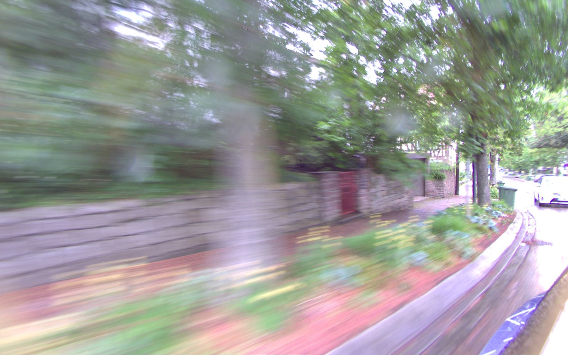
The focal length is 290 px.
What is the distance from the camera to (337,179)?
35.2 ft

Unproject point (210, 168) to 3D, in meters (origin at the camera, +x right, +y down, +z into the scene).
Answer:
(-1.54, -0.12, 6.53)

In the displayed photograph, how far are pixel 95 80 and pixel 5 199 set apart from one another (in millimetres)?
3037

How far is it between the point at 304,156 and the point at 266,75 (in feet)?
32.0

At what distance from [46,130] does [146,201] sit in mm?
3282

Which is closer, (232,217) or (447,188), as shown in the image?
(232,217)

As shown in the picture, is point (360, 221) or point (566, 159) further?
point (566, 159)

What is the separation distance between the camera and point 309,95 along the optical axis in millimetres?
2526

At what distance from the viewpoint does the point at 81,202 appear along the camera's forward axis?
13.8ft

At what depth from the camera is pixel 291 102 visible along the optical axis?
96.6 inches

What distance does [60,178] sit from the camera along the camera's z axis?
13.6 feet

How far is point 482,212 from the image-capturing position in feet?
27.1

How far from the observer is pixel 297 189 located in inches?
306

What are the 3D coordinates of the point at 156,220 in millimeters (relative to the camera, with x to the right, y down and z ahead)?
(-2092, 754, 4985)

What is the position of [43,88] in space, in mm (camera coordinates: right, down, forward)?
(-1398, -485, 1731)

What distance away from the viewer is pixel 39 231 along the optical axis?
385 cm

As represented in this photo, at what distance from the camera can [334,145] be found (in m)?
10.9

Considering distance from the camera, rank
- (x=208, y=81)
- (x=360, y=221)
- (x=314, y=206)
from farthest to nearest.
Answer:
(x=360, y=221) → (x=314, y=206) → (x=208, y=81)

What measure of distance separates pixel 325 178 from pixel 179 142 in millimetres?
6854

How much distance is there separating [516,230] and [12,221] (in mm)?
10224

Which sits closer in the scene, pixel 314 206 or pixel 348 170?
pixel 314 206

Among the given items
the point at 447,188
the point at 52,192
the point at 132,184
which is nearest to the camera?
the point at 52,192

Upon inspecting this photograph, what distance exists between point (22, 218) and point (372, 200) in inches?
364
